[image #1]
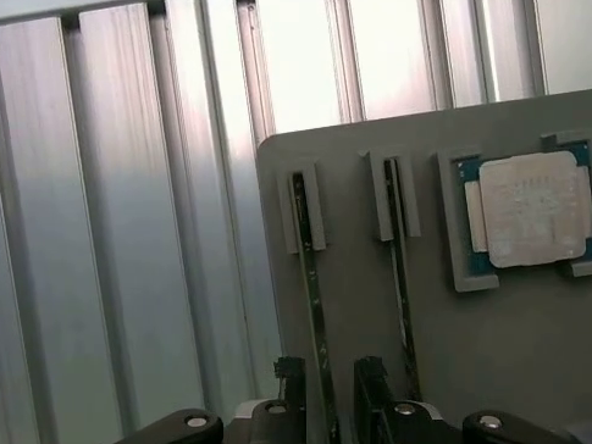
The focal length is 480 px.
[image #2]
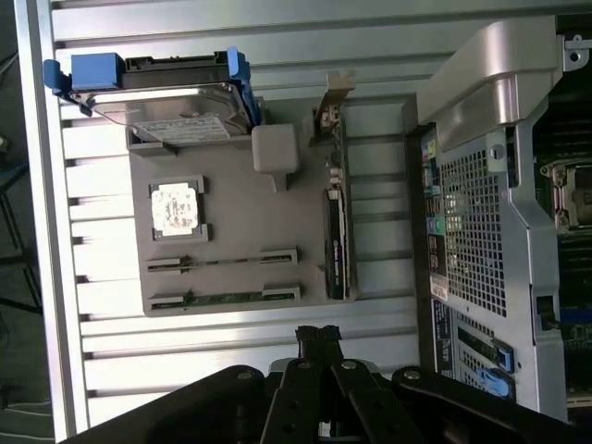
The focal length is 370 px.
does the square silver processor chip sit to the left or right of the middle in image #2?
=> left
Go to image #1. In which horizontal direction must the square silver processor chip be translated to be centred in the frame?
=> left
